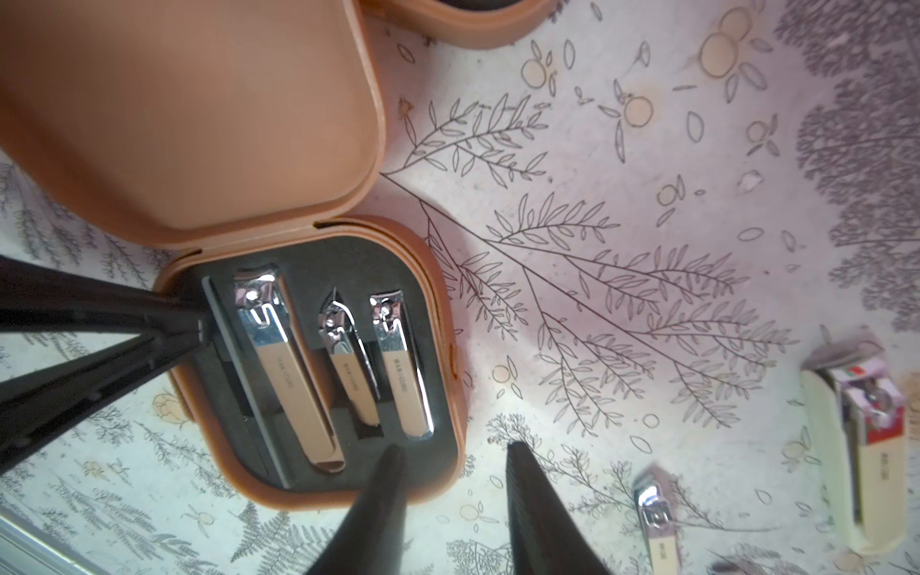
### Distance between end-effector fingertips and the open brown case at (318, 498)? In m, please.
0.086 meters.

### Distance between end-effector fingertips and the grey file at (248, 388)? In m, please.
0.090 meters.

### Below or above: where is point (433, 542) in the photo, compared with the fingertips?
Below.

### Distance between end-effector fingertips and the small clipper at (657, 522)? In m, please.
0.096 meters.

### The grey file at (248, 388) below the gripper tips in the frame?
No.

